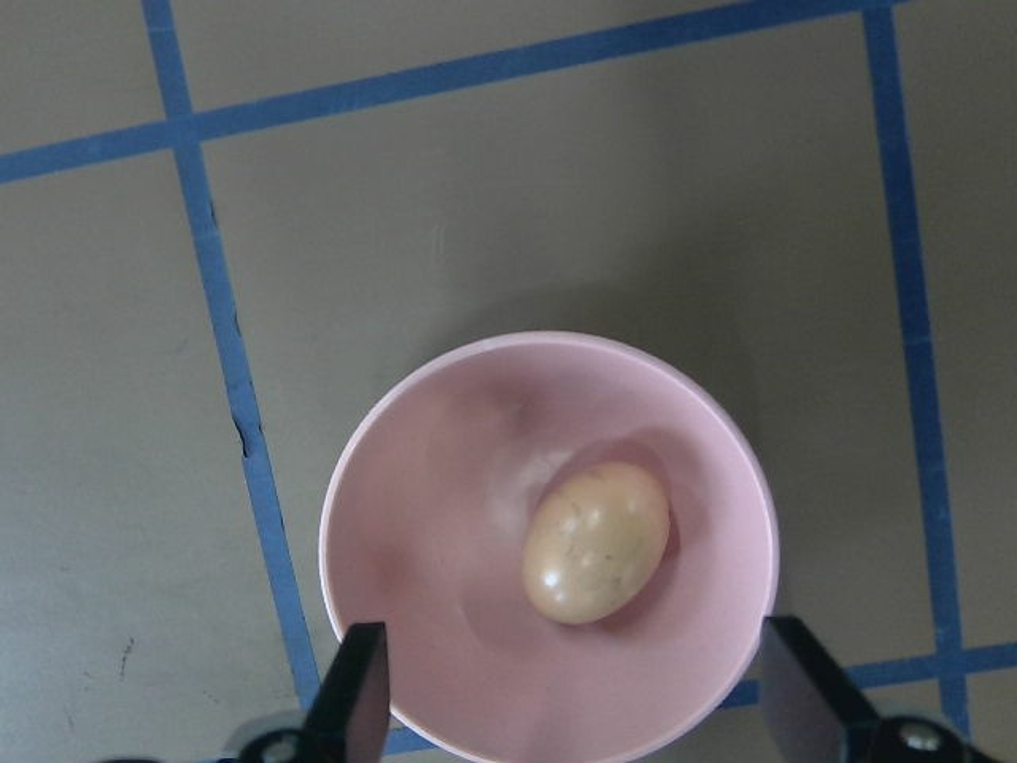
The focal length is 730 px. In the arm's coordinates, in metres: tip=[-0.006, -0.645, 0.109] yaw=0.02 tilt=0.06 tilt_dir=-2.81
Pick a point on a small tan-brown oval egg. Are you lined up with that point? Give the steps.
Small tan-brown oval egg: pixel (598, 531)
Going straight down, the gripper lands at: (565, 536)
Error right in the picture ~ 0.010 m
Error up in the picture ~ 0.002 m
Picture right, in the arm's axes = (cos(yaw), sin(yaw)) = (cos(0.02), sin(0.02)) = (1.000, 0.020)
Picture up, in the arm's axes = (-sin(yaw), cos(yaw)) = (-0.020, 1.000)
Move = error right * picture right + error up * picture up = 0.010 * (1.000, 0.020) + 0.002 * (-0.020, 1.000) = (0.010, 0.002) m
Target = tip + move = (-0.006, -0.645) + (0.010, 0.002) = (0.004, -0.643) m
Distance to move = sqrt(0.010**2 + 0.002**2) = 0.010 m
Lined up (within 0.02 m)? 0.010 < 0.02, so yes
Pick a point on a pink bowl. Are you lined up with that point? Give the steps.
Pink bowl: pixel (442, 476)
Going straight down, the gripper lands at: (565, 536)
Error right in the picture ~ -0.042 m
Error up in the picture ~ 0.015 m
Picture right, in the arm's axes = (cos(yaw), sin(yaw)) = (cos(0.02), sin(0.02)) = (1.000, 0.020)
Picture up, in the arm's axes = (-sin(yaw), cos(yaw)) = (-0.020, 1.000)
Move = error right * picture right + error up * picture up = -0.042 * (1.000, 0.020) + 0.015 * (-0.020, 1.000) = (-0.042, 0.014) m
Target = tip + move = (-0.006, -0.645) + (-0.042, 0.014) = (-0.048, -0.631) m
Distance to move = sqrt((-0.042)**2 + 0.014**2) = 0.044 m
Lined up (within 0.02 m)? 0.044 >= 0.02, so no
